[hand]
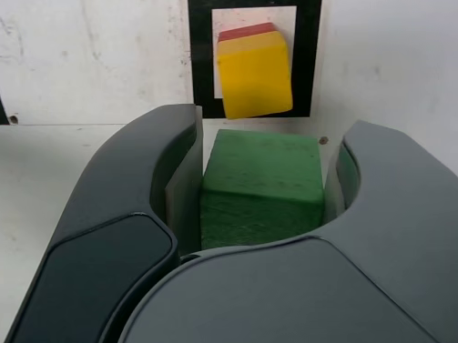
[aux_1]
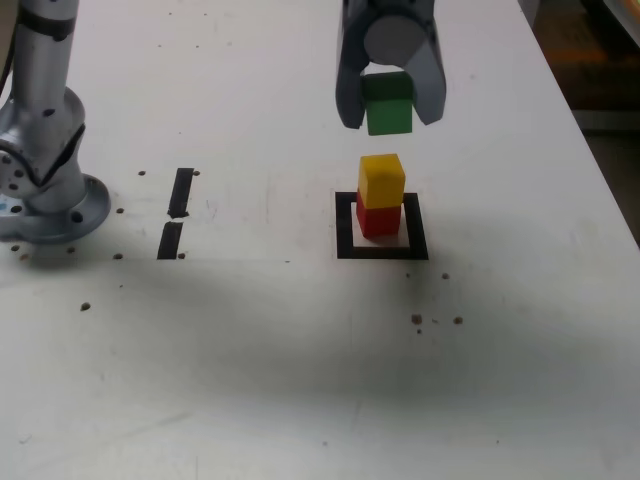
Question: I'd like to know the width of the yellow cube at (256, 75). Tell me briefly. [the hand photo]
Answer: The width of the yellow cube at (256, 75) is 4.4 cm.

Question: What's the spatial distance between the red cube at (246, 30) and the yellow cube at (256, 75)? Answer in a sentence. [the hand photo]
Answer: In the real scene, the red cube at (246, 30) and the yellow cube at (256, 75) are separated by 4.8 cm, point to point.

